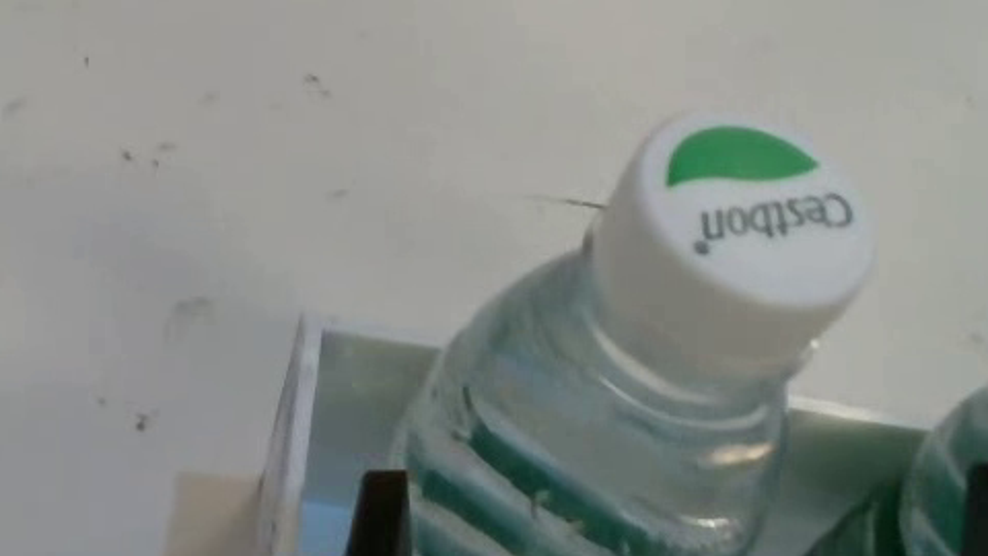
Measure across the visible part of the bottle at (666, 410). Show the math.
Real span ≈ 4.9 cm
Endpoints: (487, 307), (774, 473)
Apparent span = √((774 − 487)² + (473 − 307)²) = 332 px
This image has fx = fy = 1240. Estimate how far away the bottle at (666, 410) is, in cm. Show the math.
Distance = focal length × real span ÷ apparent span = 1240 × 4.9 ÷ 332 = 18.3 cm
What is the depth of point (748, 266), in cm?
14.6
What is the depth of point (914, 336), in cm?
41.2
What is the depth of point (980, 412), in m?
0.229
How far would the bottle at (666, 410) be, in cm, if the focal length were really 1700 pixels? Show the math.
Distance = focal length × real span ÷ apparent span = 1700 × 4.9 ÷ 332 = 25.1 cm
